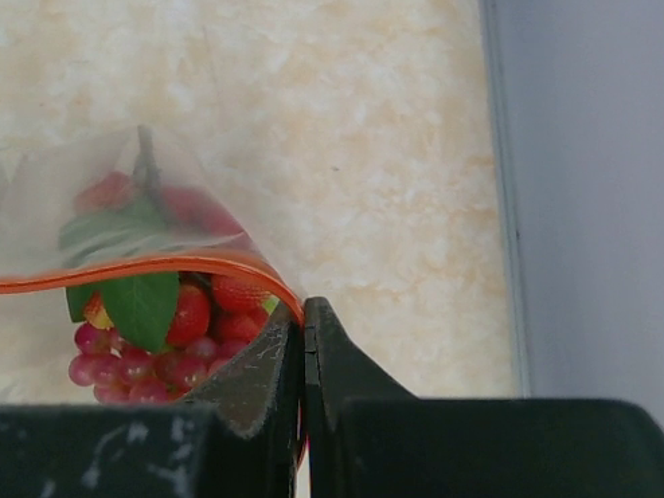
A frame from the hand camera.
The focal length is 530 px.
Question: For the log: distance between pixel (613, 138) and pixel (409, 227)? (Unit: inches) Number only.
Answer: 7.7

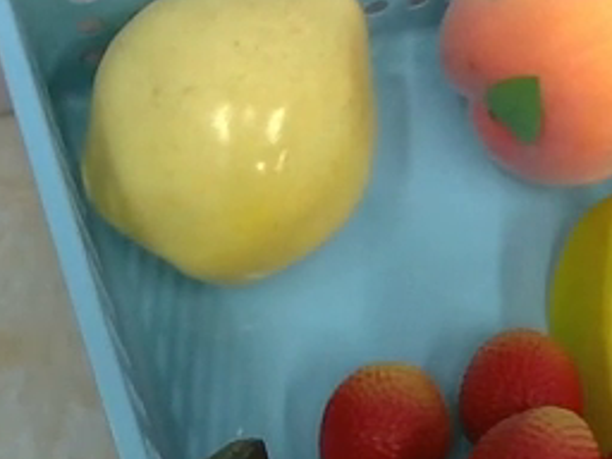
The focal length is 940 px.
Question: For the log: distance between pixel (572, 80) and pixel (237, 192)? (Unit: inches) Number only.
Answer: 3.9

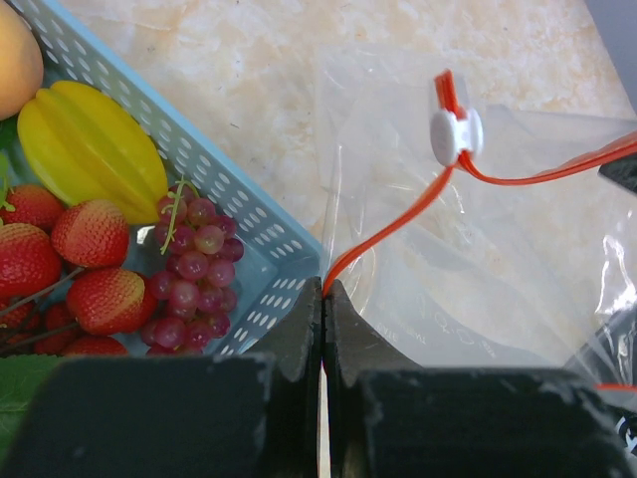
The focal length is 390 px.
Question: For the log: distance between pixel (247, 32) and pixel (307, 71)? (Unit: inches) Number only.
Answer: 2.3

